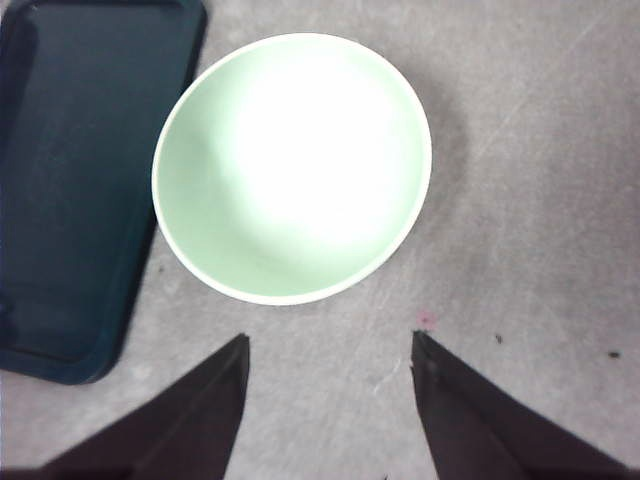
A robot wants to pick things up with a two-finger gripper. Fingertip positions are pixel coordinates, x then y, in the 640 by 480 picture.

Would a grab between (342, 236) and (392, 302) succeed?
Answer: Yes

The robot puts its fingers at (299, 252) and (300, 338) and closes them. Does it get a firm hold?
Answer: Yes

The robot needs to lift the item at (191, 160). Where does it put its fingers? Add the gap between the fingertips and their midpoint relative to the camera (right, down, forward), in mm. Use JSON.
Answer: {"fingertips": [[156, 232], [247, 222]], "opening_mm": 53, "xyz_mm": [-70, -6, 248]}

